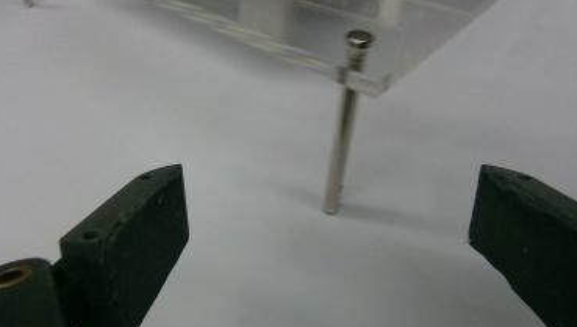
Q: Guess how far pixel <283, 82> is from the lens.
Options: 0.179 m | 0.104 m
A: 0.179 m
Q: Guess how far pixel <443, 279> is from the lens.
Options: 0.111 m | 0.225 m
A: 0.111 m
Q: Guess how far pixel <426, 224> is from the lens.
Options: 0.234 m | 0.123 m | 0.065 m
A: 0.123 m
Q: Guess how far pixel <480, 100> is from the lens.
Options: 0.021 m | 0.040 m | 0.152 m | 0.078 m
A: 0.152 m
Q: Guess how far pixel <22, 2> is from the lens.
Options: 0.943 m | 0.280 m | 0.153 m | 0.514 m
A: 0.280 m
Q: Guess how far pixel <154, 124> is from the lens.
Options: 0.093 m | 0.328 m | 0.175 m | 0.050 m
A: 0.175 m
